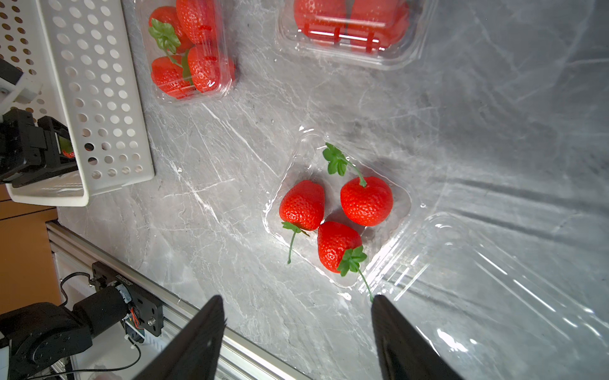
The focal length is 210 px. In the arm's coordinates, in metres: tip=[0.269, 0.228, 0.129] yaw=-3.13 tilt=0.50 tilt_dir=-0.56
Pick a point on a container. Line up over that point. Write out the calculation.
Container: pixel (369, 33)
Where the gripper would land: (347, 228)
Gap right in the picture ≈ 0.012 m
Gap up in the picture ≈ 0.130 m
Picture right, in the arm's axes = (cos(yaw), sin(yaw)) = (cos(-3.13), sin(-3.13)) = (-1.000, -0.012)
Picture up, in the arm's axes = (-sin(yaw), cos(yaw)) = (0.012, -1.000)
Move = gap right × picture right + gap up × picture up = 0.012 × (-1.000, -0.012) + 0.130 × (0.012, -1.000) = (-0.010, -0.130) m
Target = tip + move = (0.269, 0.228) + (-0.010, -0.130) = (0.259, 0.098) m
Length of the move = √((-0.010)² + (-0.130)²) = 0.130 m
Already lined up (within 0.02 m)? 0.130 ≥ 0.02, so no
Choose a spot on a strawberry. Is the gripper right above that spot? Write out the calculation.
Strawberry: pixel (303, 202)
Where the gripper would land: (347, 228)
Gap right in the picture ≈ -0.037 m
Gap up in the picture ≈ 0.018 m
Picture right, in the arm's axes = (cos(yaw), sin(yaw)) = (cos(-3.13), sin(-3.13)) = (-1.000, -0.012)
Picture up, in the arm's axes = (-sin(yaw), cos(yaw)) = (0.012, -1.000)
Move = gap right × picture right + gap up × picture up = -0.037 × (-1.000, -0.012) + 0.018 × (0.012, -1.000) = (0.037, -0.018) m
Target = tip + move = (0.269, 0.228) + (0.037, -0.018) = (0.306, 0.210) m
Length of the move = √(0.037² + (-0.018)²) = 0.041 m
Lined up (within 0.02 m)? 0.041 ≥ 0.02, so no
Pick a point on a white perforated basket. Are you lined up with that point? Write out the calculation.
White perforated basket: pixel (64, 40)
Where the gripper would land: (347, 228)
Gap right in the picture ≈ -0.284 m
Gap up in the picture ≈ 0.159 m
Picture right, in the arm's axes = (cos(yaw), sin(yaw)) = (cos(-3.13), sin(-3.13)) = (-1.000, -0.012)
Picture up, in the arm's axes = (-sin(yaw), cos(yaw)) = (0.012, -1.000)
Move = gap right × picture right + gap up × picture up = -0.284 × (-1.000, -0.012) + 0.159 × (0.012, -1.000) = (0.286, -0.156) m
Target = tip + move = (0.269, 0.228) + (0.286, -0.156) = (0.555, 0.072) m
Length of the move = √(0.286² + (-0.156)²) = 0.326 m
Lined up (within 0.02 m)? 0.326 ≥ 0.02, so no
